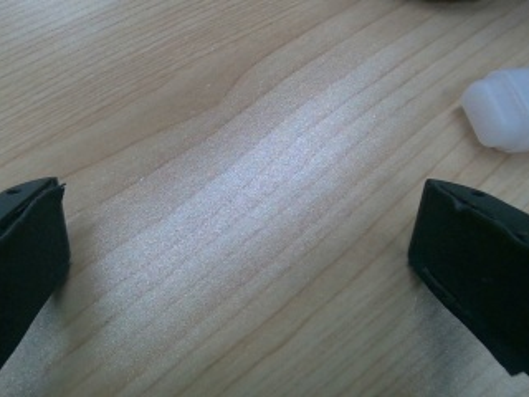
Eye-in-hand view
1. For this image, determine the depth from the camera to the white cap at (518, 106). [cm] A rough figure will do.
10 cm
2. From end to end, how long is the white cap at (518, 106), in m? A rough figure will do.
0.02 m
